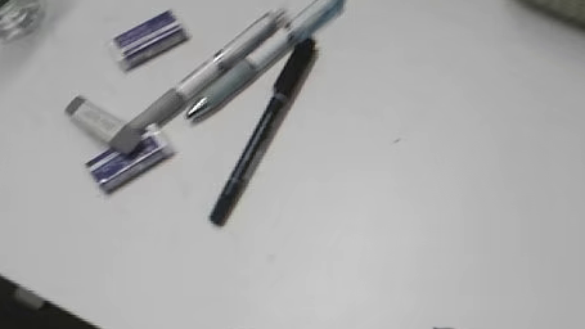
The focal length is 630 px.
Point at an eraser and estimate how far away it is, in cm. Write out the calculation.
Pixel: (162, 31)
Edges: (117, 56), (181, 23)
Size in pixels = √((181 − 117)² + (56 − 23)²) = 72 px
Real size ≈ 4.5 cm
Distance = focal length × real size / size in pixels = 630 × 4.5 / 72 = 39.4 cm
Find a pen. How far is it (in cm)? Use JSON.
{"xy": [302, 57], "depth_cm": 39.1}
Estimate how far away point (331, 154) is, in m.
0.367
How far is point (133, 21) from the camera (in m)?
0.421
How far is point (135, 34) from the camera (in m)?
0.404
